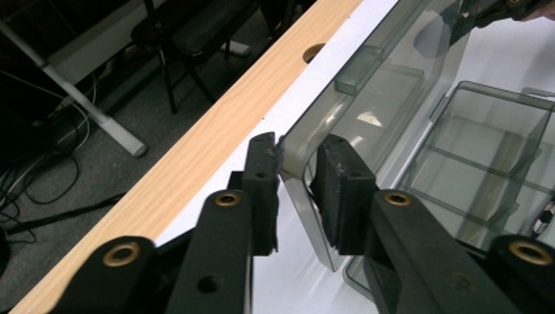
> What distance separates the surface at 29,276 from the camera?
I'd estimate 1056 mm.
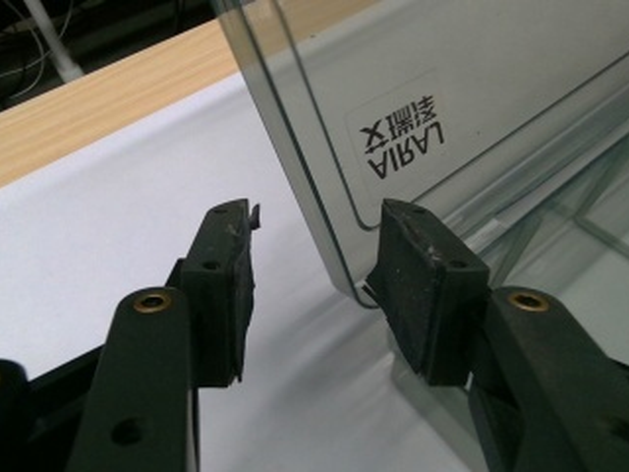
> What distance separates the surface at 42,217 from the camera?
I'd estimate 178 mm.
